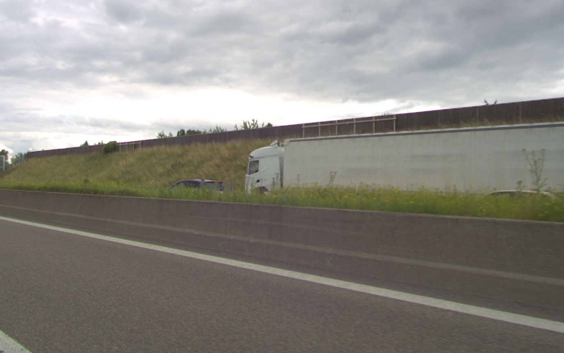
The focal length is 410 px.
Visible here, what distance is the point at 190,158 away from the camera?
50.9 metres

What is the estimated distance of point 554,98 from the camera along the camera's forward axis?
3206 cm

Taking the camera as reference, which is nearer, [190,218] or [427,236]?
[427,236]

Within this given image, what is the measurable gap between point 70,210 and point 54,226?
2.01ft

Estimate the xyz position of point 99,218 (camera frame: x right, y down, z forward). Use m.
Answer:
(-4.98, 1.12, 10.67)

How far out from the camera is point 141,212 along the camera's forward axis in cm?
955

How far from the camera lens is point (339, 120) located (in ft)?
140

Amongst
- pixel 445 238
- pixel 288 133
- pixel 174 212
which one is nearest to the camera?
pixel 445 238

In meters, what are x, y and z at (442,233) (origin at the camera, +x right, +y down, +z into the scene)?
(2.08, 0.72, 5.50)

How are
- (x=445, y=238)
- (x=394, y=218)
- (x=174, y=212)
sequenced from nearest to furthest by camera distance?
(x=445, y=238), (x=394, y=218), (x=174, y=212)

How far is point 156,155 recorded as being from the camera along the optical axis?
58196mm

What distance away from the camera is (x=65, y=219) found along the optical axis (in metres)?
11.8

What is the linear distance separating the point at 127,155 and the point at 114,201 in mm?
57085

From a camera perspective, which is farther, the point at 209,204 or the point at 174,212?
the point at 174,212

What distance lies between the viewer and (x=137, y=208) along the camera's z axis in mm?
9706

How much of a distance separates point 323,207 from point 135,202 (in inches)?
203

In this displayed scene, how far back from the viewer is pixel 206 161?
48.7m

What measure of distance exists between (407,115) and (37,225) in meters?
33.7

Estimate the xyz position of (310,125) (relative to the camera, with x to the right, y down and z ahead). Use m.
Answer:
(3.05, -5.52, 45.02)

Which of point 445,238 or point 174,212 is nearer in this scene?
point 445,238

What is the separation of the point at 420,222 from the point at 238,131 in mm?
46788

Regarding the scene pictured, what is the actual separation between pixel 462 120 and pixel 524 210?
33196 millimetres

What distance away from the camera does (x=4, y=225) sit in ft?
38.0
